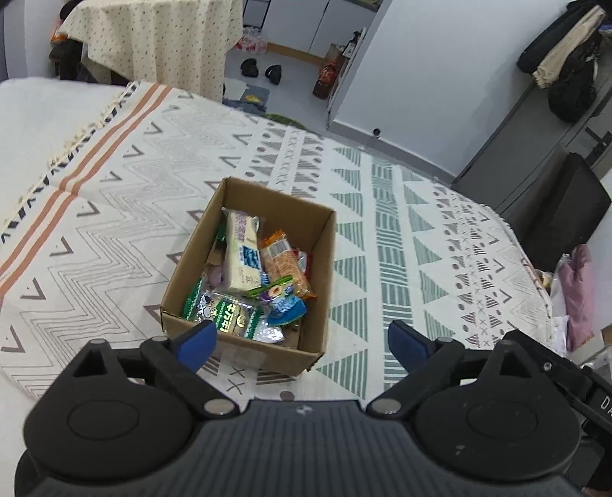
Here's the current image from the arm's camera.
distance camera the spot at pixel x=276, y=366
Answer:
27.0 cm
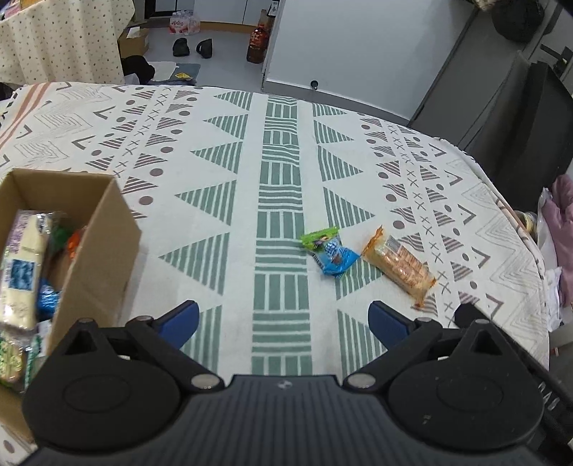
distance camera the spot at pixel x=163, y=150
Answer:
32.5 cm
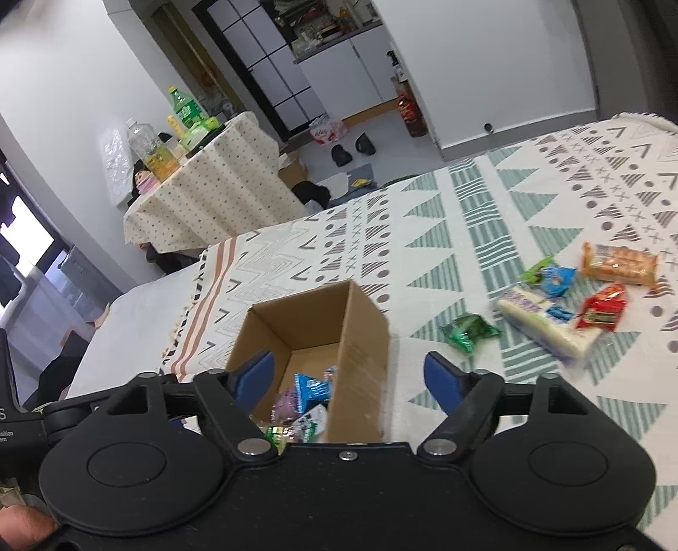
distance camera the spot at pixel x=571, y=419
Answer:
5.5 cm
